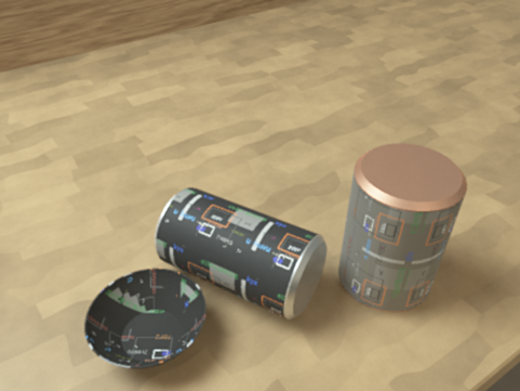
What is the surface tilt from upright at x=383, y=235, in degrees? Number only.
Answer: 0
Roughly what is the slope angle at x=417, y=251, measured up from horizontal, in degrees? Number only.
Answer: 90
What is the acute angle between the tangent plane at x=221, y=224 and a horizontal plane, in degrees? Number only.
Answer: 18
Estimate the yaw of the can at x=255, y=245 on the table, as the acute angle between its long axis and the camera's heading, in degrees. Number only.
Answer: 60
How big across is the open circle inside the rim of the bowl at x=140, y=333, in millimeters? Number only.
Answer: 81
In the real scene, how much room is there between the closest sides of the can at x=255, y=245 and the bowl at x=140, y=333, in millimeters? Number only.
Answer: 6
